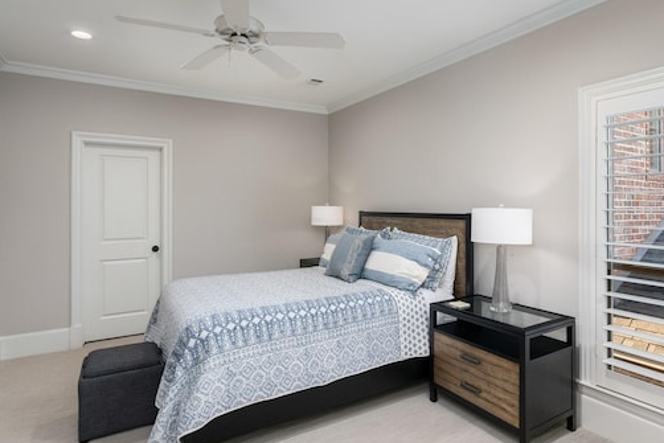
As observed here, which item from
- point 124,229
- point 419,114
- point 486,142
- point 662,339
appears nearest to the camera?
point 662,339

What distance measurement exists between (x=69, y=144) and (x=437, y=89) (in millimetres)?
3619

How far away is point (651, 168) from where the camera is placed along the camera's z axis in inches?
85.5

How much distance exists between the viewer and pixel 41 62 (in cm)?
390

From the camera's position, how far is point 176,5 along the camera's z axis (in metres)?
2.68

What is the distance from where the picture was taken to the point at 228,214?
497 centimetres

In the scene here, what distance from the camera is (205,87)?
4611mm

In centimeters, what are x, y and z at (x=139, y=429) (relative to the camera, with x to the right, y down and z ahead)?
(-120, 130, 274)

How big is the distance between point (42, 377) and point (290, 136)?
3.45 m

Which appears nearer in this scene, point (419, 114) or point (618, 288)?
point (618, 288)

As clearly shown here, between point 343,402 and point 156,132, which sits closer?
point 343,402

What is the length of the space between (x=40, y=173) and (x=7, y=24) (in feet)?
4.93

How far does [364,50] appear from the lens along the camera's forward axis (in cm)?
342

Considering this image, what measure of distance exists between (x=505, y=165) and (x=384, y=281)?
1272mm

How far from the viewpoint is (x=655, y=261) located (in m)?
2.15

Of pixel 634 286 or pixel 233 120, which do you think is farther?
pixel 233 120

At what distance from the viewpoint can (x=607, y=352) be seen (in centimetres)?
241

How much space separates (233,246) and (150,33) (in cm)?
255

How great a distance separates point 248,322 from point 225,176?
283cm

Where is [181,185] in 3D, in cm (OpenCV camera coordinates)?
(-167, -41, 472)

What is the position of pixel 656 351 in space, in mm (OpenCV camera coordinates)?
(1776, 707, 2176)

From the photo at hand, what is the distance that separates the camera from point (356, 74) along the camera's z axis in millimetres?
4049

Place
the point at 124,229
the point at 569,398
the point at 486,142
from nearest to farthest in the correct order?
the point at 569,398
the point at 486,142
the point at 124,229
